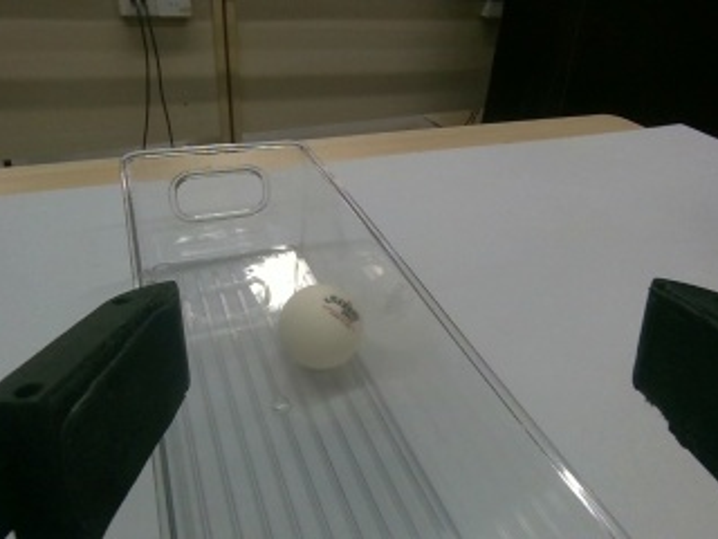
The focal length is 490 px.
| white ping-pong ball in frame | yes |
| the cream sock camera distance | not visible |
